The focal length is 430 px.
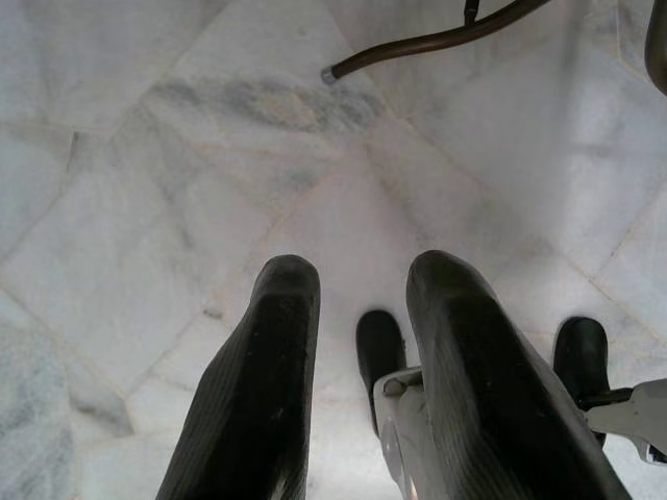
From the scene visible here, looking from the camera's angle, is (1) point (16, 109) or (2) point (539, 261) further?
(1) point (16, 109)

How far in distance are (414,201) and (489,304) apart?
1.967ft

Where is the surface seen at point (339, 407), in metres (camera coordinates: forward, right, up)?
(0.646, 0.002, -0.240)

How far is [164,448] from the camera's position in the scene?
660mm

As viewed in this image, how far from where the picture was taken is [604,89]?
2.166ft

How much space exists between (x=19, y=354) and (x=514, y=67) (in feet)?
3.013

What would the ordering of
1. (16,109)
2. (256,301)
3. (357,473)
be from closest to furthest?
(256,301)
(357,473)
(16,109)

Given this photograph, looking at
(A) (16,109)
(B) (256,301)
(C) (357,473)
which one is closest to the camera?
(B) (256,301)

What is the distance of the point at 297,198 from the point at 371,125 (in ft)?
0.538

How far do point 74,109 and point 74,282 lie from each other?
11.45 inches

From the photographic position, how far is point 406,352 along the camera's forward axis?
64.5 centimetres

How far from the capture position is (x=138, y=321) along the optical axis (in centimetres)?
67.4

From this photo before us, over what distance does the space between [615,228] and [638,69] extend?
255 millimetres

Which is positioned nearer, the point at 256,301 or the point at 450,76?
the point at 256,301

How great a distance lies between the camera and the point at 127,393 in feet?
2.194

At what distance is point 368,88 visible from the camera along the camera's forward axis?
67.5 cm

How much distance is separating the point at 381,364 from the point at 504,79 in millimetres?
480

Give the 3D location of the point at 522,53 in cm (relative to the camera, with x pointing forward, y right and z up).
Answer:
(66.9, 29.2, 31.1)

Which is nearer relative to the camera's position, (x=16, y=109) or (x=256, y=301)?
(x=256, y=301)

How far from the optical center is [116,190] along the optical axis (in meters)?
0.693

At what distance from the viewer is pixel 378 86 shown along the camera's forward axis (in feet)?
2.212

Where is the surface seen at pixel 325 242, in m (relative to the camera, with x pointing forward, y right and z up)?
(0.663, -0.019, 0.012)

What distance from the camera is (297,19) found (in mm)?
689
